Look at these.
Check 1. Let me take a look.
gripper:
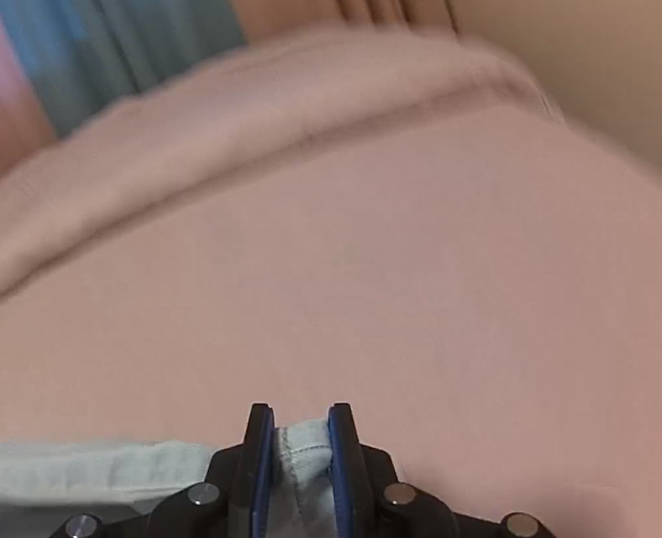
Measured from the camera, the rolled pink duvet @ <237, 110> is 61.6 cm away.
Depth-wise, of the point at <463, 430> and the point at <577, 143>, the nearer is the point at <463, 430>.
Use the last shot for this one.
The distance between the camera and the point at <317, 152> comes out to 57.3 cm.
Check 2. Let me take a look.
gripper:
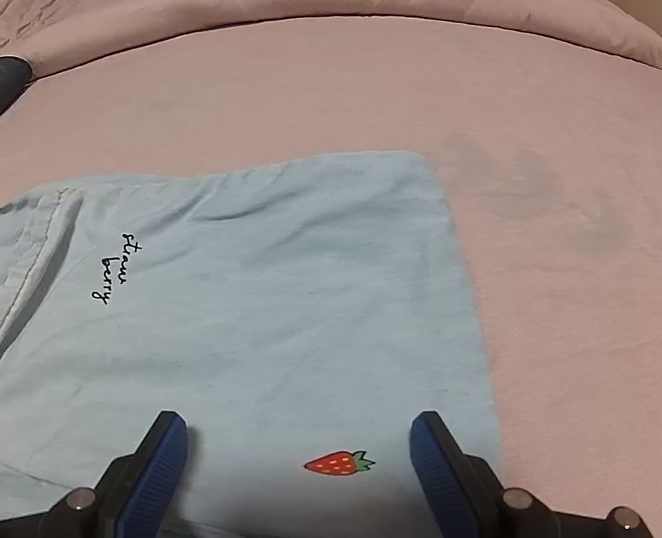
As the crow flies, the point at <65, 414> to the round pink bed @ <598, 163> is 34.6 cm.
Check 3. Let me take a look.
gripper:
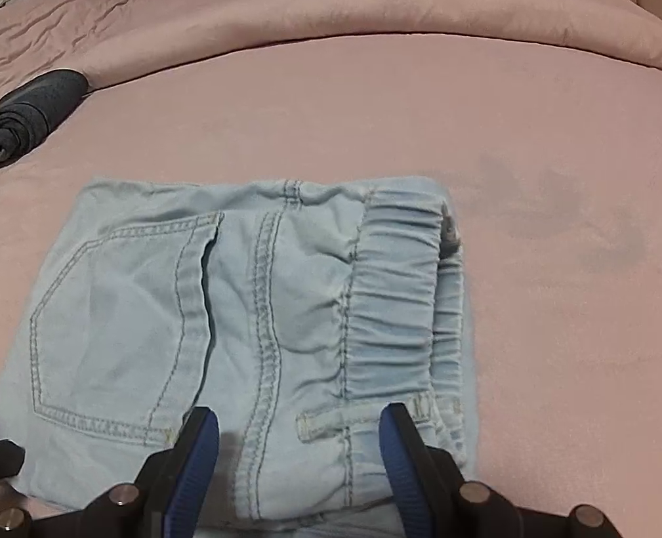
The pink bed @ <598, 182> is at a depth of 23.8 cm.
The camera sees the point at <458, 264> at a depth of 15.9 cm.
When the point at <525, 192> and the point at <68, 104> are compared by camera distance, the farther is the point at <68, 104>.
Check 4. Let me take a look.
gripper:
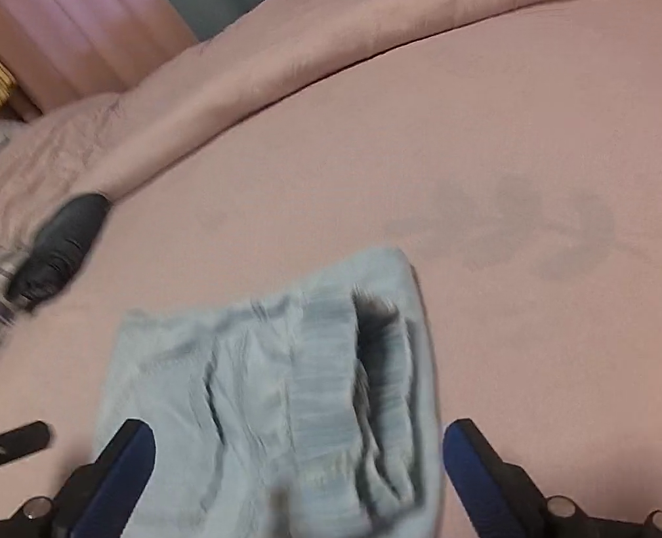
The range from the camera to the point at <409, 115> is 37.8 cm.
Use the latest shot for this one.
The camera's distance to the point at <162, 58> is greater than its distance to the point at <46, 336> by 76.7 cm.
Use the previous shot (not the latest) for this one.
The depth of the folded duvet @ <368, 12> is 51.5 cm.
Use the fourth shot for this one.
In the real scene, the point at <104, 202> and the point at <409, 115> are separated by 61.4 cm, point to point.
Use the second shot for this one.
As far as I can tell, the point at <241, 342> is 14.2 cm from the camera.
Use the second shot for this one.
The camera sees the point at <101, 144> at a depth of 28.3 cm.
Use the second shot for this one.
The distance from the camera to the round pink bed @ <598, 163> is 24.1 cm.
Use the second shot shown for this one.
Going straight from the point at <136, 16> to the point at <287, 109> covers 42.5 cm.
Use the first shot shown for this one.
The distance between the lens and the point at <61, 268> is 56.4 cm.
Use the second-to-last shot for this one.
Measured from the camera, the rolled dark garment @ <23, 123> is 44.7 cm away.
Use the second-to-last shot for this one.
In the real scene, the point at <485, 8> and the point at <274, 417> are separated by 62.6 cm, point to point.
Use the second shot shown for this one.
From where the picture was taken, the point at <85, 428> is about 11.6 cm away.
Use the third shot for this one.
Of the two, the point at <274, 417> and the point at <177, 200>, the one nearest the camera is the point at <274, 417>.
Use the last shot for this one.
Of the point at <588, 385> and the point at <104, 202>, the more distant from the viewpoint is the point at <104, 202>.
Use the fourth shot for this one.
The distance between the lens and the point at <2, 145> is 103.5 cm.
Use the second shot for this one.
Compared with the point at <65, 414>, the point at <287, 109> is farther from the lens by 16.9 cm.
